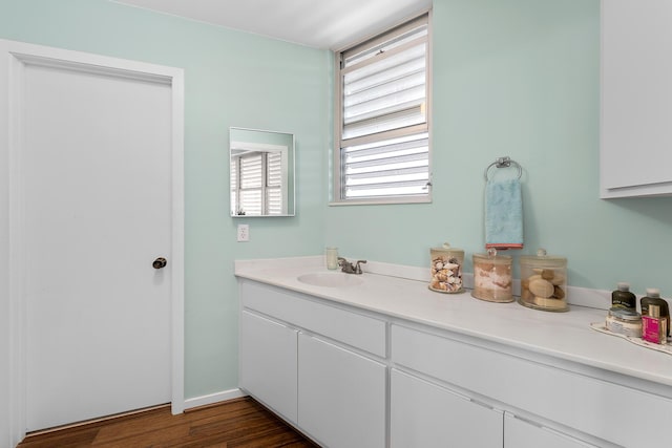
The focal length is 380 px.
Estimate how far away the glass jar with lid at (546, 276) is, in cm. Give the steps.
Edges: (542, 249), (542, 310)
Physical size ≈ 24.1 cm
Size in pixels = 310 − 249 = 61 px
Distance = focal length × physical size / size in pixels = 380 × 24.1 / 61 = 150.1 cm
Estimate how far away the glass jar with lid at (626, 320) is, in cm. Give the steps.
Edges: (605, 322), (641, 322)
Physical size ≈ 11.1 cm
Size in pixels = 641 − 605 = 36 px
Distance = focal length × physical size / size in pixels = 380 × 11.1 / 36 = 117.2 cm
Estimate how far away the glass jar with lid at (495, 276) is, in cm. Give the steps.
Edges: (492, 248), (492, 302)
Physical size ≈ 23.3 cm
Size in pixels = 302 − 248 = 54 px
Distance = focal length × physical size / size in pixels = 380 × 23.3 / 54 = 164.0 cm
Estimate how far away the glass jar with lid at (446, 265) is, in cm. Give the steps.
Edges: (446, 243), (446, 293)
Physical size ≈ 24.4 cm
Size in pixels = 293 − 243 = 50 px
Distance = focal length × physical size / size in pixels = 380 × 24.4 / 50 = 185.4 cm
